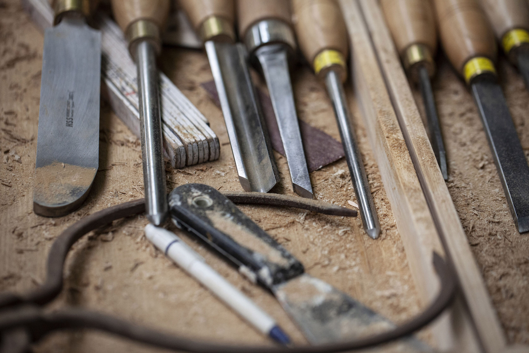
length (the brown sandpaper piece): 12cm
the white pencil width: 1cm
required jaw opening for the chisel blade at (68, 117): 4cm
